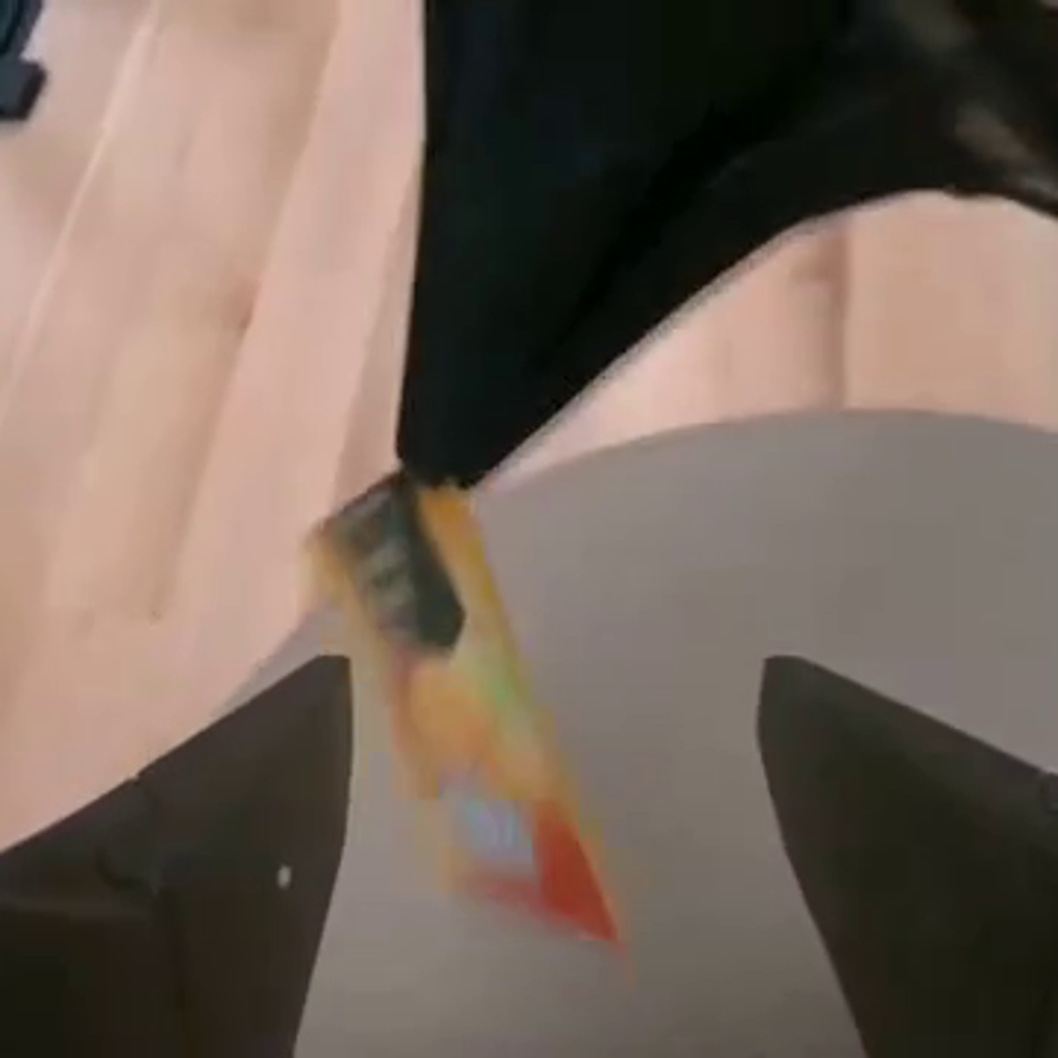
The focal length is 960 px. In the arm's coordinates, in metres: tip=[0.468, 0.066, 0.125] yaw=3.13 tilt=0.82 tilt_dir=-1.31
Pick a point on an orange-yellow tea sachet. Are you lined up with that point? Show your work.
Orange-yellow tea sachet: at (462, 715)
Spot straight below the gripper: (673, 833)
Offset right in the picture ≈ -0.021 m
Offset up in the picture ≈ 0.006 m
Picture right, in the arm's axes = (cos(yaw), sin(yaw)) = (cos(3.13), sin(3.13)) = (-1.000, 0.012)
Picture up, in the arm's axes = (-sin(yaw), cos(yaw)) = (-0.012, -1.000)
Move = offset right × picture right + offset up × picture up = -0.021 × (-1.000, 0.012) + 0.006 × (-0.012, -1.000) = (0.021, -0.006) m
Goal = tip + move = (0.468, 0.066) + (0.021, -0.006) = (0.489, 0.060) m
Distance to move = √(0.021² + (-0.006)²) = 0.022 m
Lined up (within 0.02 m)? 0.022 ≥ 0.02, so no
